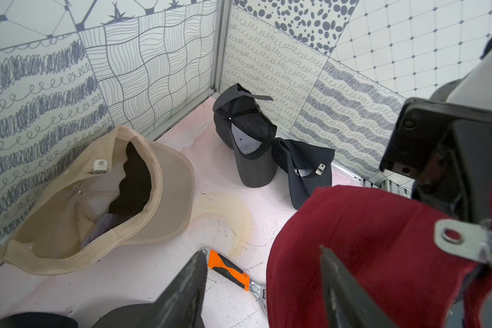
### How far back from the lens is the orange-handled wrench at (230, 267), in centimetres? No need to be exact. Just the number.
38

### You're looking through the wrist camera. How would you move to aim straight at the silver buckle at (462, 238), in centimetres? No need to be exact.
right 8, up 2

### Is the orange-handled wrench at (230, 267) on the left or right of the gripper as seen in the photo?
left

